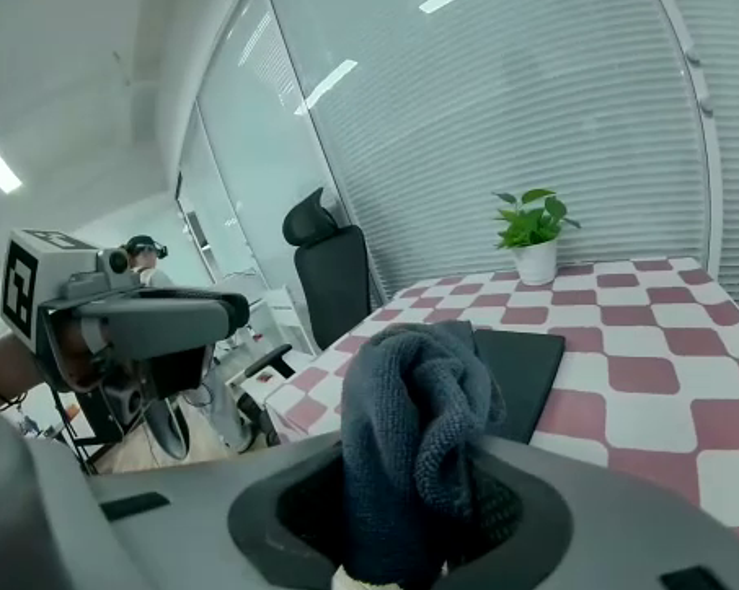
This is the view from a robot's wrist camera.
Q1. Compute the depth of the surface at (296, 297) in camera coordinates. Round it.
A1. 152cm, roughly.

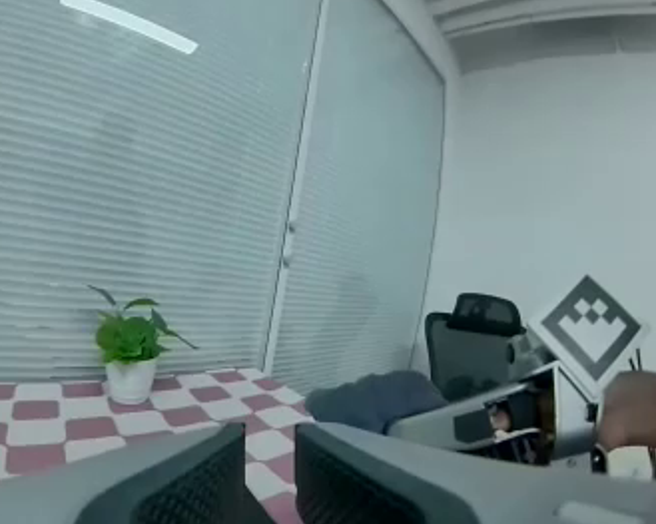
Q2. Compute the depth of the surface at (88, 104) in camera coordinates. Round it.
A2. 47cm, roughly.

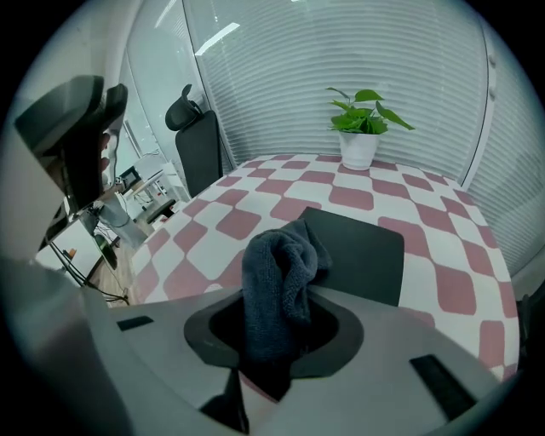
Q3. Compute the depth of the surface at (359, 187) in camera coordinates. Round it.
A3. 24cm, roughly.

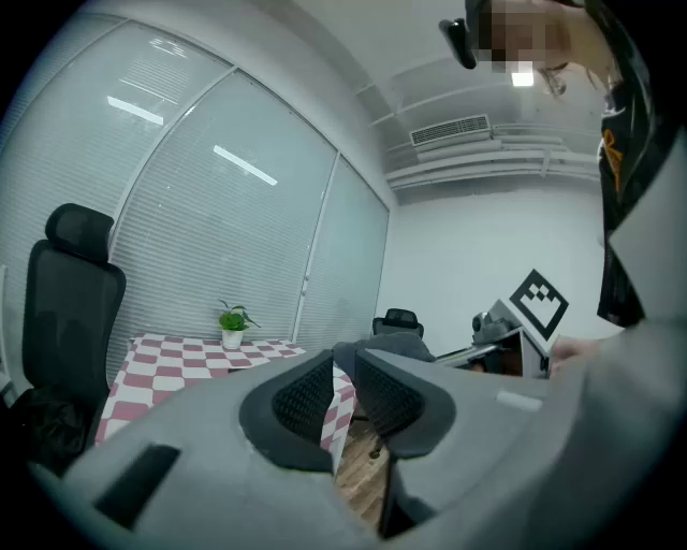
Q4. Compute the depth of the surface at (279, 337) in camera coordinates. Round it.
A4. 99cm, roughly.

